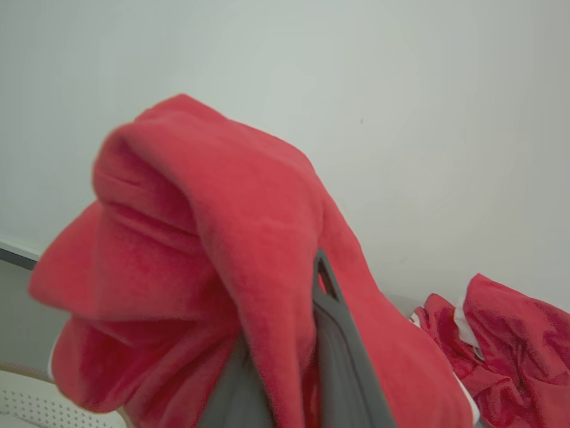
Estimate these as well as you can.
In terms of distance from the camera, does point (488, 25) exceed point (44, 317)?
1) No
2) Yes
1)
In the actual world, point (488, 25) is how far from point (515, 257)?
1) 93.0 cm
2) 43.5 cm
2)
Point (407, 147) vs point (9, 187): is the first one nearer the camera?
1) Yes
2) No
1)
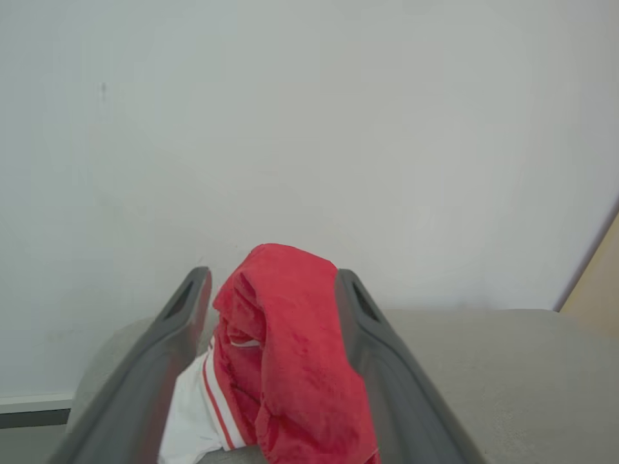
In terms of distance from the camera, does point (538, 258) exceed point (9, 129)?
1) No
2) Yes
2)
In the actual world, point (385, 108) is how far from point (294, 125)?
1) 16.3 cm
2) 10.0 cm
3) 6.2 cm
1)
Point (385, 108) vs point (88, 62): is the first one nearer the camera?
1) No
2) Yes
1)
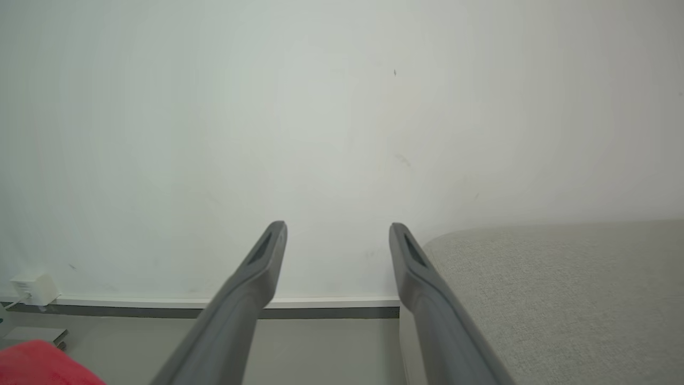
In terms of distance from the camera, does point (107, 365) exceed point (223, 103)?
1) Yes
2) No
1)
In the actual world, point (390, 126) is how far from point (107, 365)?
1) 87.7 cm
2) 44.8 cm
1)
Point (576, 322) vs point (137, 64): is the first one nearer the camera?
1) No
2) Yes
2)
